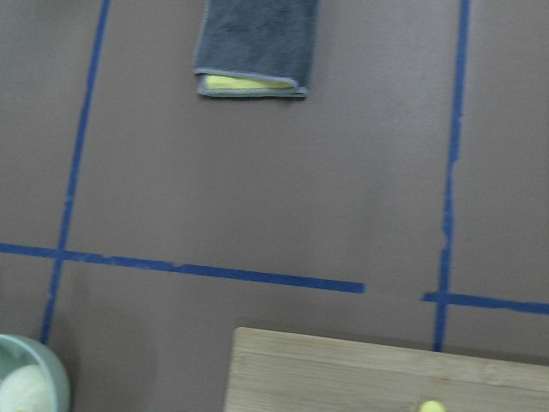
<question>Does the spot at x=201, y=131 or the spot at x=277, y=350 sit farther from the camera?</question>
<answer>the spot at x=201, y=131</answer>
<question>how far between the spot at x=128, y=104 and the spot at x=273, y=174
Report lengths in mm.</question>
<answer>approx. 183 mm</answer>
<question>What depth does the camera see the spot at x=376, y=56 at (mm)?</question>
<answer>approx. 414 mm</answer>
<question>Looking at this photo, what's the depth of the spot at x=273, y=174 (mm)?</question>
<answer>approx. 410 mm</answer>
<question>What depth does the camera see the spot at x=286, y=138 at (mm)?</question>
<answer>approx. 414 mm</answer>
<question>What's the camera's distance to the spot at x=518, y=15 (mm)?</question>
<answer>approx. 402 mm</answer>
